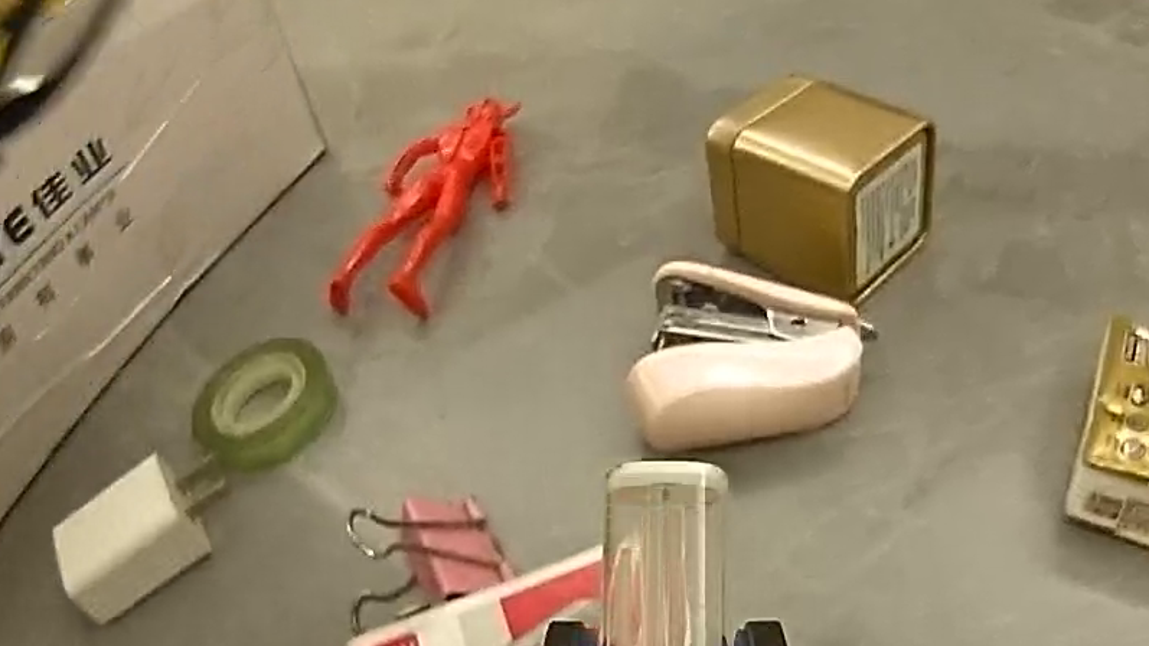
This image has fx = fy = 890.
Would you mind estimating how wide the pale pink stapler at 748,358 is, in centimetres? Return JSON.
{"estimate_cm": 5.2}

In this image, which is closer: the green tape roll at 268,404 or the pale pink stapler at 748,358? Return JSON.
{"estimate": "pale pink stapler"}

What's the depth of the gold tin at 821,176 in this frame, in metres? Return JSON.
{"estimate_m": 0.227}

